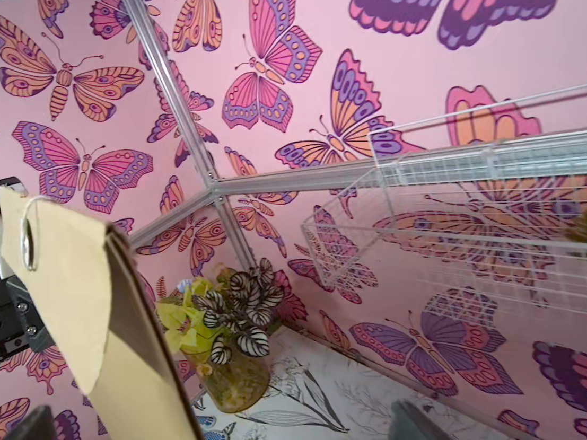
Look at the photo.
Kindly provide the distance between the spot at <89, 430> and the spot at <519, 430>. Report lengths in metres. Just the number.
0.820
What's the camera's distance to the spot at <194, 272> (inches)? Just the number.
35.7
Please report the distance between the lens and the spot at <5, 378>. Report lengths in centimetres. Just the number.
63.7
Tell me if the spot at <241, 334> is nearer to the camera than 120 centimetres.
yes
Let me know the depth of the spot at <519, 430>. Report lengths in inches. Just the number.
23.5
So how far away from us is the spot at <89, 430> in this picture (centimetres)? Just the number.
74.7
